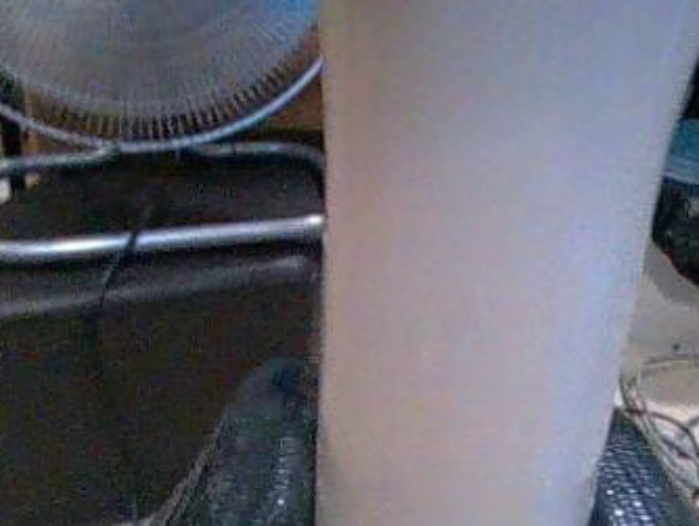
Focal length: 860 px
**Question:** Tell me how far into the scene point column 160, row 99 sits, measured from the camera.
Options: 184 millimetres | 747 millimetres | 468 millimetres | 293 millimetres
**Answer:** 747 millimetres

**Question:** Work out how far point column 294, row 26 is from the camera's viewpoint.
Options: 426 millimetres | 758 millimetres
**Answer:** 758 millimetres

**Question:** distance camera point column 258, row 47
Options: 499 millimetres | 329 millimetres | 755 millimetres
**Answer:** 755 millimetres

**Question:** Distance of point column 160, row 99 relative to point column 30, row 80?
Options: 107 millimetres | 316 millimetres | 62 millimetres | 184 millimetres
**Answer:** 107 millimetres

